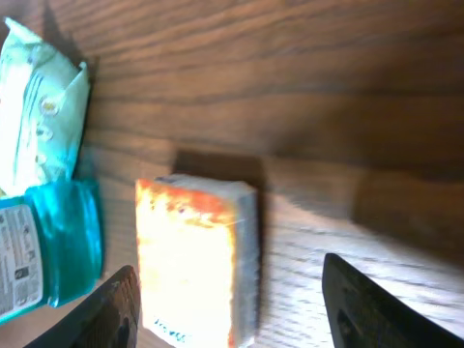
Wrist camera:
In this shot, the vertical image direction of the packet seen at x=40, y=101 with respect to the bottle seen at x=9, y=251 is up.
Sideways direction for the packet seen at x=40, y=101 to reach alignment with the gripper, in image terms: right.
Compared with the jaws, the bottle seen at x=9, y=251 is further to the left in the image.
